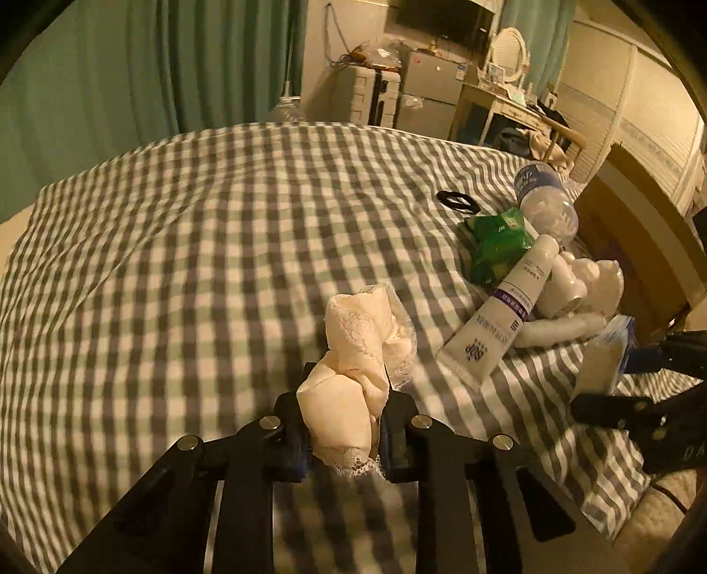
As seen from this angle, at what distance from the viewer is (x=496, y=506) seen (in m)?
0.046

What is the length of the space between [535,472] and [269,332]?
0.428ft

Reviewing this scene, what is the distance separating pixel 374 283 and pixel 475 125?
6.381 ft

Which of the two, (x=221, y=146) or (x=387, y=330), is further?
(x=221, y=146)

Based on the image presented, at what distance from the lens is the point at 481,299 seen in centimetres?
17.2

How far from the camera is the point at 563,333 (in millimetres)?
150

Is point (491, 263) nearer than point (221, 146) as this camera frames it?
Yes

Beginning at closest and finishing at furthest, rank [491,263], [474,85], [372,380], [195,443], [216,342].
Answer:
[195,443], [372,380], [216,342], [491,263], [474,85]

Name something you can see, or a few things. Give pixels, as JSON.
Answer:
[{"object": "crumpled cream lace cloth", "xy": [354, 367]}]

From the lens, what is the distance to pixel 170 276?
14.6cm

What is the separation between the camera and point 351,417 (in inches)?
3.30

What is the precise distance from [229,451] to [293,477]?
2.0cm

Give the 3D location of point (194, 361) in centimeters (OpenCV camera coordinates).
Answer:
(-7.7, 3.1, 12.2)

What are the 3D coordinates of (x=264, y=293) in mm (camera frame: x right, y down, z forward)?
(-45, -4, 150)

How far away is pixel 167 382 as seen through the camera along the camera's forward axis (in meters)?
0.113

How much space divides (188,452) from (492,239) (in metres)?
0.209

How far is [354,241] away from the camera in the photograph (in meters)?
0.182

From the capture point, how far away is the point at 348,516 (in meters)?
0.091
